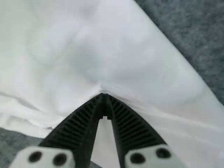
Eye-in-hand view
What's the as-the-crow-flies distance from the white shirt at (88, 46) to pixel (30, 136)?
11.2 centimeters.
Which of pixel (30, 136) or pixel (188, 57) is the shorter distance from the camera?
Pixel (188, 57).
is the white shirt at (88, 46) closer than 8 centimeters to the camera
No.
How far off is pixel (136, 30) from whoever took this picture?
10.3 centimeters.
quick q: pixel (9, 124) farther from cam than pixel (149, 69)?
Yes.
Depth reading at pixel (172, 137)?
14.0 centimeters.
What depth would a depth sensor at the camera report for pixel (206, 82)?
11.6 centimeters.
